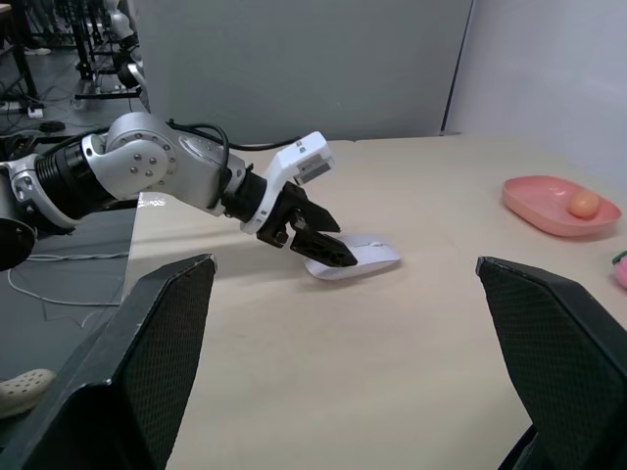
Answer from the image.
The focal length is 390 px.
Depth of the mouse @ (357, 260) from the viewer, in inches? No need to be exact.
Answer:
17 inches
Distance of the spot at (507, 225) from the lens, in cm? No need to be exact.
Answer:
54 centimetres
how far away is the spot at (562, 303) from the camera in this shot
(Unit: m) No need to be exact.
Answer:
0.07 metres
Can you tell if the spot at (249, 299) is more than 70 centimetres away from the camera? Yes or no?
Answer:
No
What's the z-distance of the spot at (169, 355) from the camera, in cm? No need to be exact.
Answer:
7 centimetres
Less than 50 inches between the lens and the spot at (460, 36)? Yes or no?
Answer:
Yes
